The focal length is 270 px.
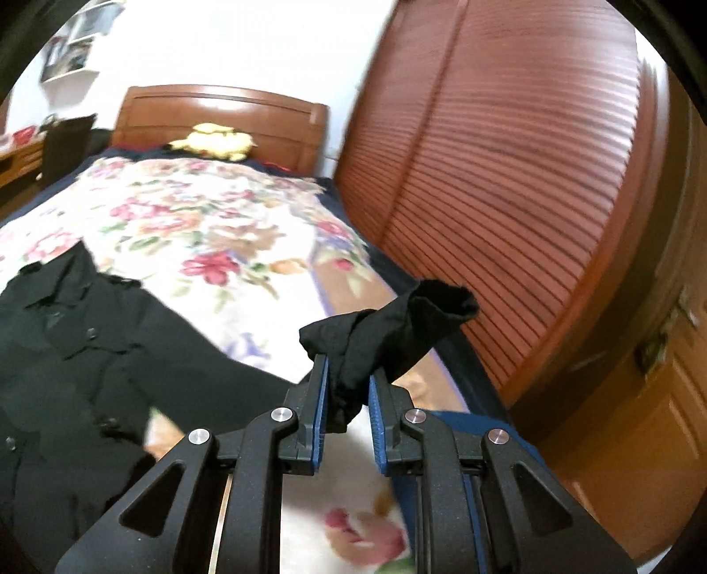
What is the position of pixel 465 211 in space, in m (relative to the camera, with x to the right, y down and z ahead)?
(0.291, -0.197, 0.593)

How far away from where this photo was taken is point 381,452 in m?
0.067

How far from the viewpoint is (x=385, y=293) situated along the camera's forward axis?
1.841ft

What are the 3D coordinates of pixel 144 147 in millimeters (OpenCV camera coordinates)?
(-1294, -938, 1203)

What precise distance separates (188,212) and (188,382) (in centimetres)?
70.7

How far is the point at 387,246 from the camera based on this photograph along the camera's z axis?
0.932m

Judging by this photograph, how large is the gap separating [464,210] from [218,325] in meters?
0.593

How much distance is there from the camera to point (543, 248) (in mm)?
397

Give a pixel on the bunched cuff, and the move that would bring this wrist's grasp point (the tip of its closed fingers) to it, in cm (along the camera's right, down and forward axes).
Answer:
(411, 322), offset (2.6, -2.4, -2.1)

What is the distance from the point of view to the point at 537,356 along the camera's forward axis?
0.399m

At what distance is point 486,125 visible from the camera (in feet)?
1.662

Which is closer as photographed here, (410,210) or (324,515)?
(324,515)

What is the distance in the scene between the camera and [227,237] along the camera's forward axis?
2.254 feet

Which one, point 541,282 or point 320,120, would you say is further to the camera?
point 320,120

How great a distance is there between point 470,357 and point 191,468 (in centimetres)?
52.4

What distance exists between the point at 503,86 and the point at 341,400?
2.414 feet

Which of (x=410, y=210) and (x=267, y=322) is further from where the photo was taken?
(x=410, y=210)

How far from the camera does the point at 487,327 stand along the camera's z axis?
522mm
